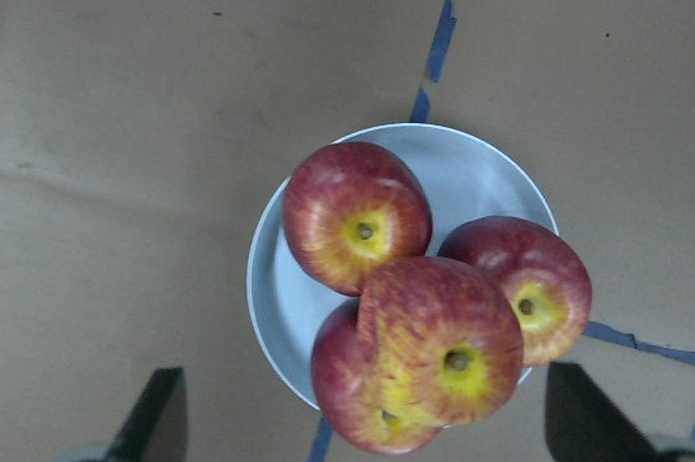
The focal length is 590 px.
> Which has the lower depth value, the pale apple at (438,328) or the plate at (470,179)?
The pale apple.
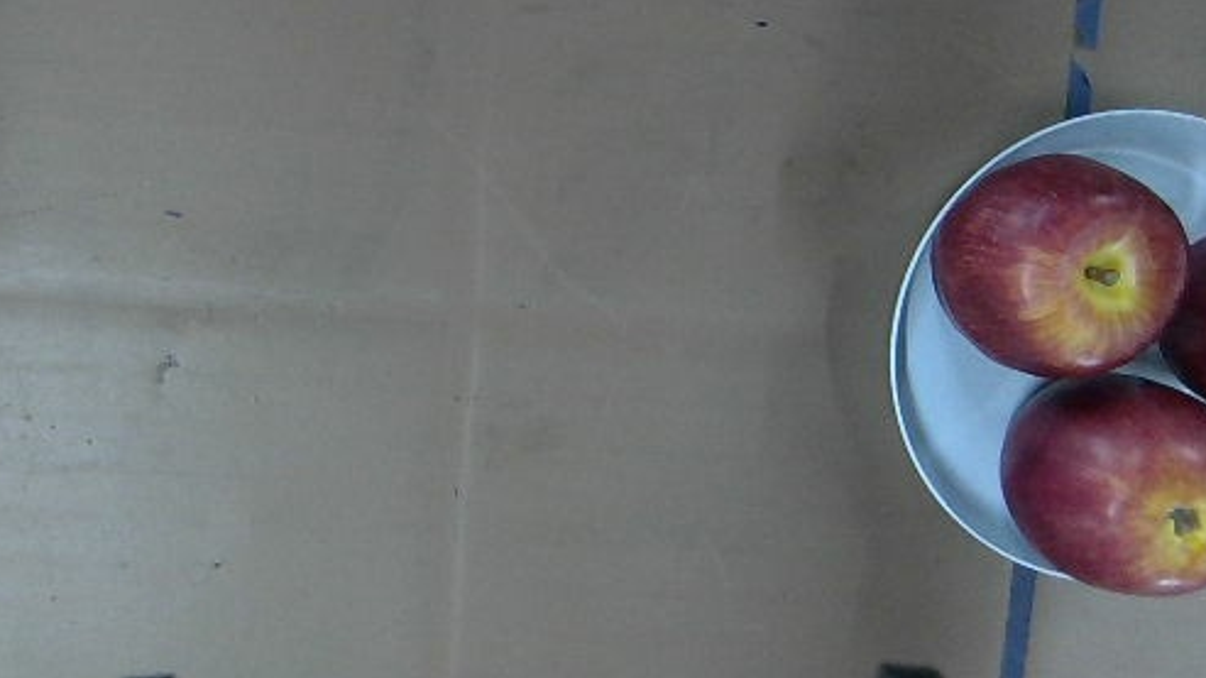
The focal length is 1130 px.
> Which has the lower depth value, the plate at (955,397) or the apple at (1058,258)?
The apple.
